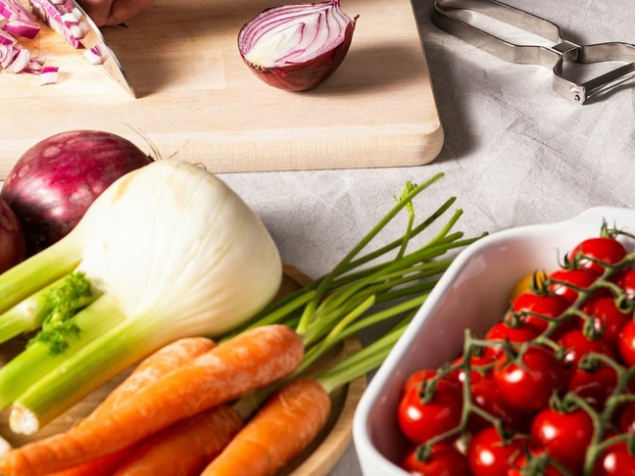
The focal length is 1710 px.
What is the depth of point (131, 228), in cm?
74.5
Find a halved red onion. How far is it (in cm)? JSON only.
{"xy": [297, 43], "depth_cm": 91.4}
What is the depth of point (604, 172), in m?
0.900
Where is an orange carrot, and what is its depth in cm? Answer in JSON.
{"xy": [154, 370], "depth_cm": 72.2}
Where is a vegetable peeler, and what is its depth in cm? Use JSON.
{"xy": [541, 52], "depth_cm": 96.0}
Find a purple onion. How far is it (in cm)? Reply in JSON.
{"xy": [65, 180], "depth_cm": 79.6}
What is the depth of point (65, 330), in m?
0.730
